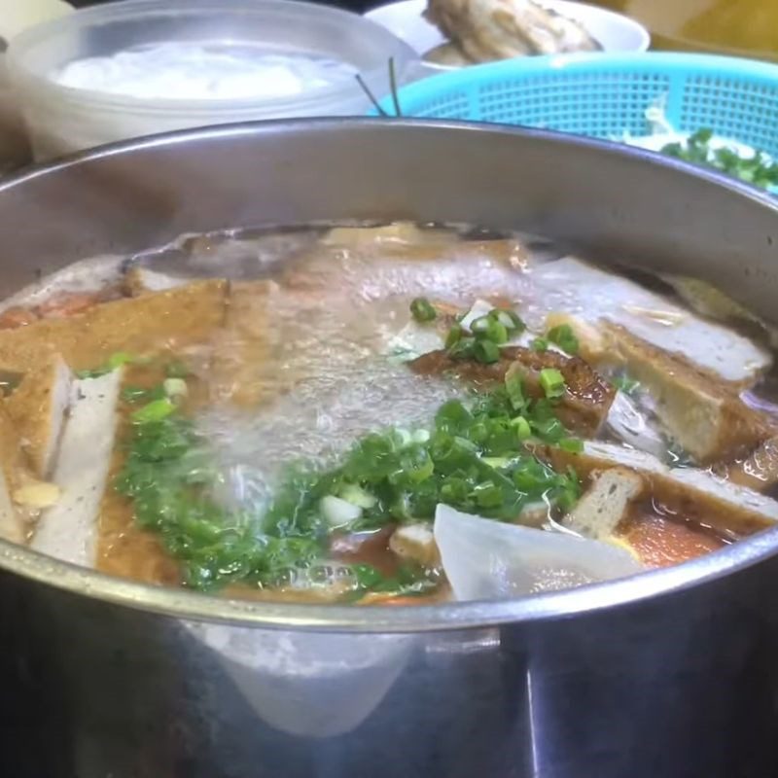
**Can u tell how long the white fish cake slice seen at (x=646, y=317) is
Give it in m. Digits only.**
0.103

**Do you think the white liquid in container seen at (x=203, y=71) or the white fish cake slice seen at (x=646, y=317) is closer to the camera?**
white fish cake slice

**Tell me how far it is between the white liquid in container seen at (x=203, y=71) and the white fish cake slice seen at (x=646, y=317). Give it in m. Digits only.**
0.276

